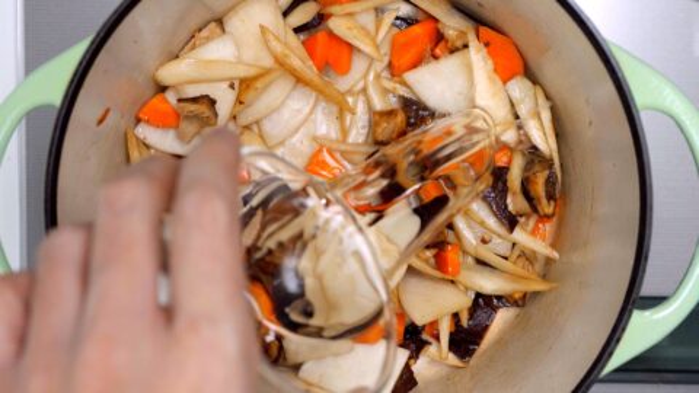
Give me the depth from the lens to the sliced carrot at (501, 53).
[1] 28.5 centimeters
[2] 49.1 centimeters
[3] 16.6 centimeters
2
